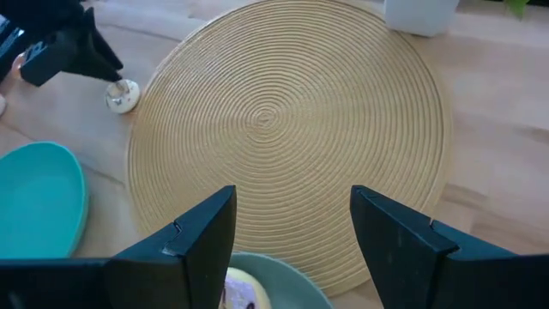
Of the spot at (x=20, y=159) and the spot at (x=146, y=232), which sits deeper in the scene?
the spot at (x=20, y=159)
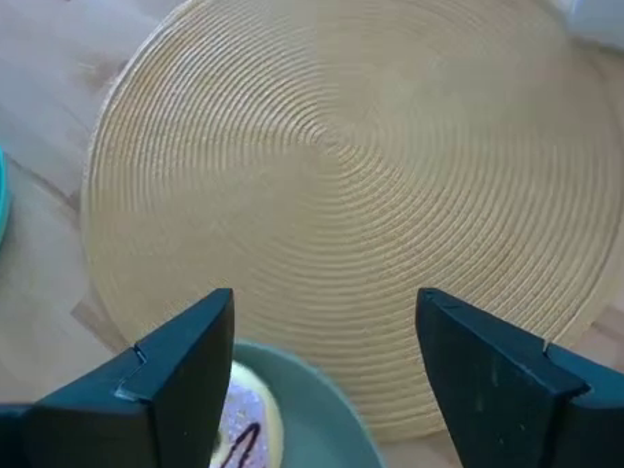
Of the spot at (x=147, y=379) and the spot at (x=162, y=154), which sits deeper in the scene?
the spot at (x=162, y=154)
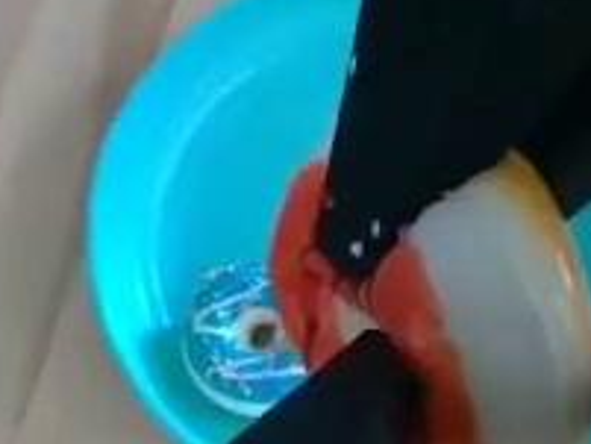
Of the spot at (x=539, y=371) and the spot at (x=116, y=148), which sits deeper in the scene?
the spot at (x=116, y=148)
